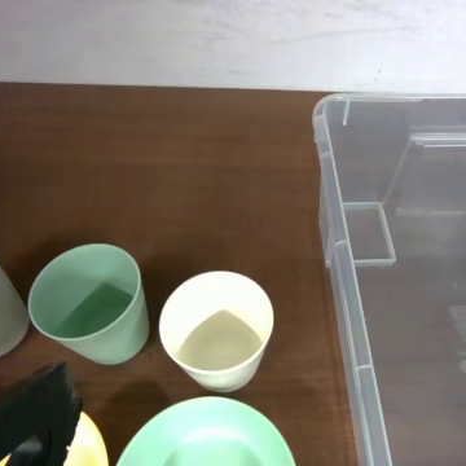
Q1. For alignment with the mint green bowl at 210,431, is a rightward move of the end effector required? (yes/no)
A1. no

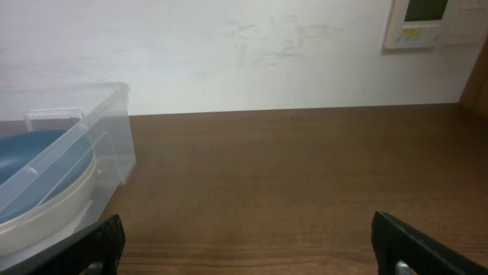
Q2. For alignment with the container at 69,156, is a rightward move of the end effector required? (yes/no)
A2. no

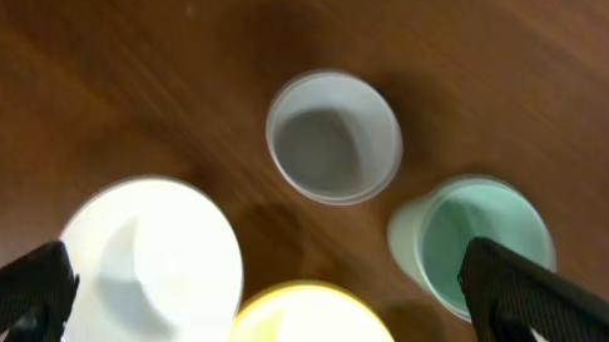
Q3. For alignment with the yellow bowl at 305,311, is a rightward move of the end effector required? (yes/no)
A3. yes

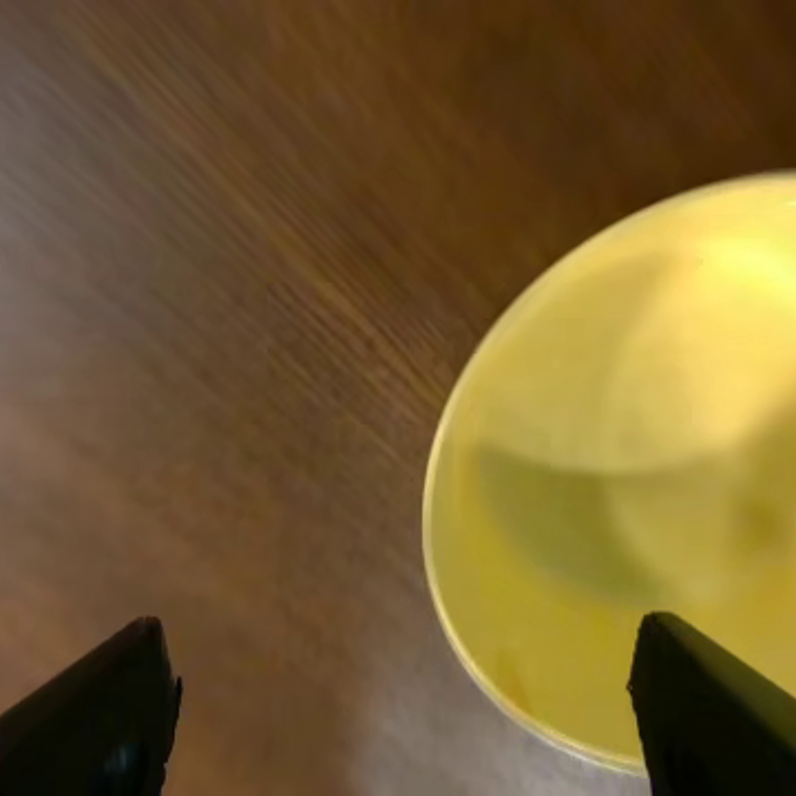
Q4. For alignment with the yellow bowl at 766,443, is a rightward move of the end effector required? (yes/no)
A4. yes

